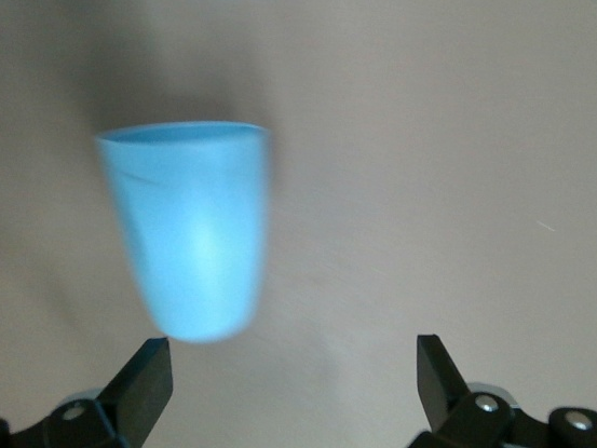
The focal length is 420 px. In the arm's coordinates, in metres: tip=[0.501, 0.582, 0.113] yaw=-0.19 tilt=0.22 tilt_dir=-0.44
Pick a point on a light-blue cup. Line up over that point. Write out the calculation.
Light-blue cup: at (188, 182)
Spot straight below the gripper: (265, 251)
Offset right in the picture ~ -0.041 m
Offset up in the picture ~ 0.057 m
Picture right, in the arm's axes = (cos(yaw), sin(yaw)) = (cos(-0.19), sin(-0.19)) = (0.982, -0.189)
Picture up, in the arm's axes = (-sin(yaw), cos(yaw)) = (0.189, 0.982)
Move = offset right * picture right + offset up * picture up = -0.041 * (0.982, -0.189) + 0.057 * (0.189, 0.982) = (-0.029, 0.064) m
New position = tip + move = (0.501, 0.582) + (-0.029, 0.064) = (0.472, 0.646) m
Distance to move = sqrt((-0.029)**2 + 0.064**2) = 0.070 m
Lined up before moving (within 0.02 m)? 0.070 >= 0.02, so no
